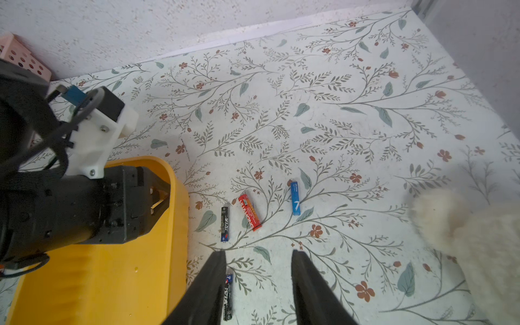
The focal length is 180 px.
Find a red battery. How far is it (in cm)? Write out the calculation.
Location: (246, 204)
Edge pixels: (242, 195), (257, 228)
Size in pixels = sqrt((257 - 242)**2 + (228 - 195)**2) = 36 px
True size ~ 4.6 cm
Distance from the camera = focal length * true size / size in pixels = 180 * 4.6 / 36 = 23.0 cm
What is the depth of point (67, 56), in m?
0.416
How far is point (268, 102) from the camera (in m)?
0.329
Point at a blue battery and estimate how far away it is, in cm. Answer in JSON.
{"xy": [295, 197], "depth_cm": 24.8}
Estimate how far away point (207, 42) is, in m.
0.415
